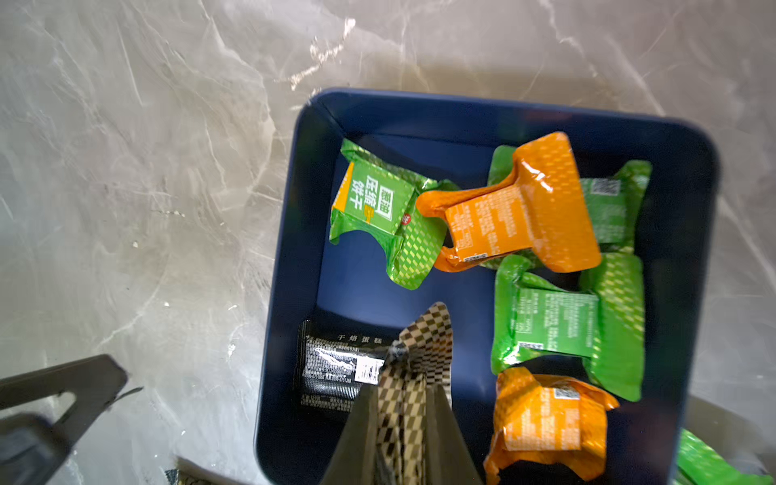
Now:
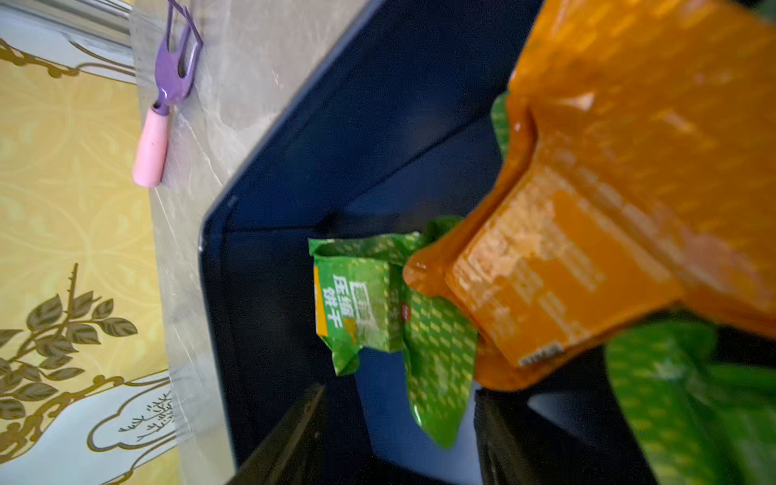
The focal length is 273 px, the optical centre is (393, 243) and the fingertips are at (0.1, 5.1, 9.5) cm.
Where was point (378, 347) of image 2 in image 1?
[385, 231]
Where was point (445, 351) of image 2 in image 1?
[423, 247]
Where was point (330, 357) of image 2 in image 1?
[322, 227]
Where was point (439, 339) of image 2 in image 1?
[422, 240]
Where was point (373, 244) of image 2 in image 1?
[400, 171]
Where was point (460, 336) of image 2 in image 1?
[434, 242]
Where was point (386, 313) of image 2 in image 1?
[401, 214]
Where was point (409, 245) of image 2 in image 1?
[425, 184]
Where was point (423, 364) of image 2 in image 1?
[407, 249]
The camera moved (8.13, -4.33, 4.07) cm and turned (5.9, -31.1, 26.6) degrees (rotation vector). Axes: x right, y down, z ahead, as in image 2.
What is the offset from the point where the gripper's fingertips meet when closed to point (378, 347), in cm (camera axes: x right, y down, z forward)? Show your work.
Same point in image 1: (385, 231)
Lens distortion: small
Without the rotation = (385, 231) rotated by (-5.9, 31.1, -26.6) degrees = (542, 227)
Parallax in x = 542 - 378 = 164 px
Pixels from centre = 542 - 393 = 149 px
Depth = (focal length · move right - pixels from centre · move ahead) / parallax = (273 · 8.13 - 149 · 4.07) / 164 = (2219.49 - 606.43) / 164 = 1613.06 / 164 = 9.8 cm
Right of the camera ≈ -0.6 cm
Down from the camera ≈ 3.5 cm
From the fingertips = (right, down, depth) - fingertips = (-0.6, 3.5, 9.8) - (0.1, 5.1, 9.5) = (-0.7, -1.6, 0.3) cm
Would closing now pinch that exact spot? maybe
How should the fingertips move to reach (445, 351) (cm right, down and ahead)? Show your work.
Same point in image 1: (423, 247)
Lens distortion: small
Without the rotation = (423, 247) rotated by (-5.9, 31.1, -26.6) degrees = (601, 221)
Parallax in x = 601 - 445 = 156 px
Pixels from centre = 601 - 393 = 208 px
Depth = (focal length · move right - pixels from centre · move ahead) / parallax = (273 · 8.13 - 208 · 4.07) / 156 = (2219.49 - 846.56) / 156 = 1372.93 / 156 = 8.8 cm
Right of the camera ≈ 1.7 cm
Down from the camera ≈ 3.2 cm
From the fingertips = (right, down, depth) - fingertips = (1.7, 3.2, 8.8) - (0.1, 5.1, 9.5) = (1.6, -1.9, -0.7) cm
Would closing now pinch that exact spot? no
